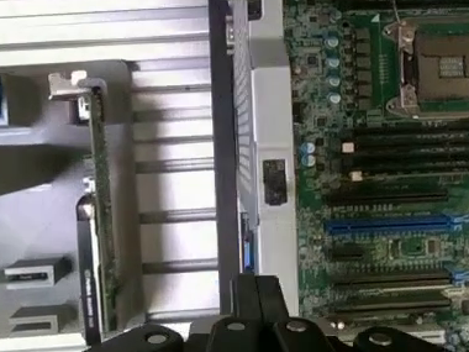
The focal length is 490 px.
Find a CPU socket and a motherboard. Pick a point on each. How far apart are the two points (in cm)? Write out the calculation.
CPU socket: at (457, 66), depth ≈ 36.1 cm
Motherboard: at (454, 110), depth ≈ 36.0 cm
Offset in the image plane ≈ 3.3 cm
Depth offset = 36.1 - 36.0 = 0.1 cm
Straight-line distance = √(offset in the image plane² + depth offset²) = √(3.3² + 0.1²) = 3.3 cm
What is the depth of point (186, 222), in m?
0.379
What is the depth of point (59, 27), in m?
0.378
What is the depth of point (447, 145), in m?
0.358
